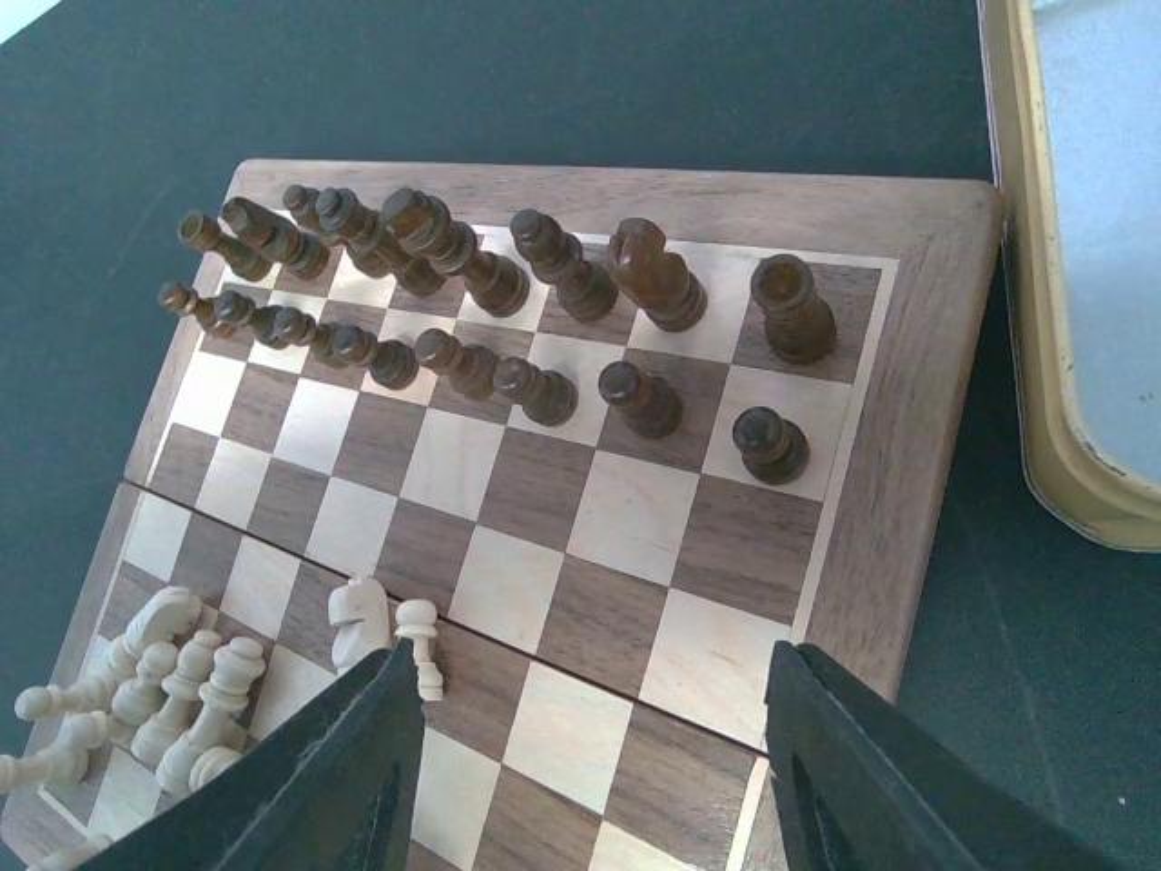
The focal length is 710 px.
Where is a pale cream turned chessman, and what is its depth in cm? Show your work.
Pixel: (240, 663)
Endpoints: (174, 791), (250, 638)
Apparent span = sqrt((250 - 174)^2 + (791 - 638)^2) = 171 px
Real span ≈ 5.0 cm
Depth = focal length * real span / apparent span = 710 * 5.0 / 171 = 20.8 cm
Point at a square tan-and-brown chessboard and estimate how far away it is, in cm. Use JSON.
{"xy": [614, 579], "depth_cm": 18.4}
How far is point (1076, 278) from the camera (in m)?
0.174
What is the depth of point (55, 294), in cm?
39.4
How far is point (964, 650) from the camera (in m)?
0.168
